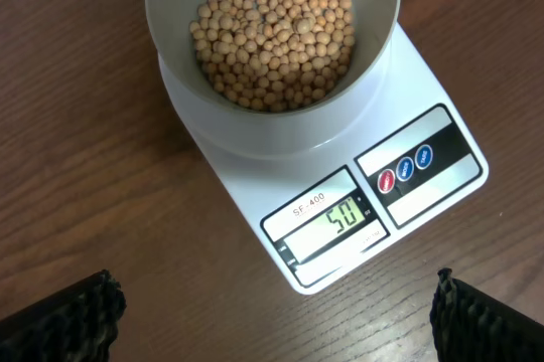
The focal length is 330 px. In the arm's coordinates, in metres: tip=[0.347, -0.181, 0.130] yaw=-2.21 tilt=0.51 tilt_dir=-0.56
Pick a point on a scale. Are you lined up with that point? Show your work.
Scale: pixel (438, 196)
Where the gripper would land: (285, 243)
Gap right in the image ≈ 0.100 m
Gap up in the image ≈ 0.032 m
Image right, in the arm's axes = (cos(yaw), sin(yaw)) = (cos(-2.21), sin(-2.21)) = (-0.597, -0.803)
Image up, in the arm's axes = (-sin(yaw), cos(yaw)) = (0.803, -0.597)
Move = gap right × image right + gap up × image up = 0.100 × (-0.597, -0.803) + 0.032 × (0.803, -0.597) = (-0.034, -0.099) m
Target = tip + move = (0.347, -0.181) + (-0.034, -0.099) = (0.313, -0.280) m
Length of the move = √((-0.034)² + (-0.099)²) = 0.105 m
Lined up (within 0.02 m)? 0.105 ≥ 0.02, so no
